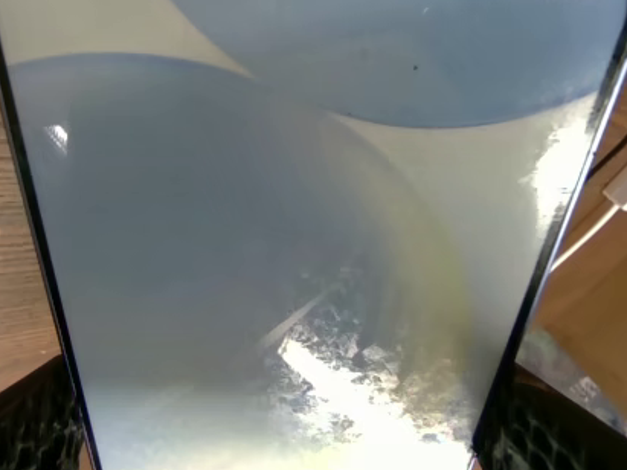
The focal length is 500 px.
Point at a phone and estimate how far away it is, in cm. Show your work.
Location: (307, 104)
Endpoints: (26, 205), (571, 205)
Span in pixels = 571 − 26 = 545 px
Actual span ≈ 7.6 cm
Distance from the camera = focal length × actual span ÷ span in pixels = 500 × 7.6 ÷ 545 = 7.0 cm
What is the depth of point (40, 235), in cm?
7.2
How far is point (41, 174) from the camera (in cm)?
6.7
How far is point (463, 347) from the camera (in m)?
0.08
